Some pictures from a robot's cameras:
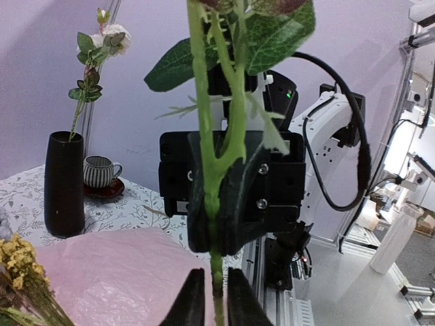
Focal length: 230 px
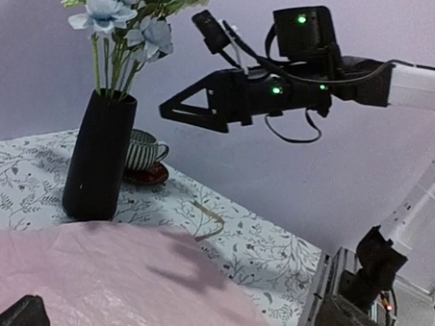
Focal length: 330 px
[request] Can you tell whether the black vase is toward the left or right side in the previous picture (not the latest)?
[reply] Left
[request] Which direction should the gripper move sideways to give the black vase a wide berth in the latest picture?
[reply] Right
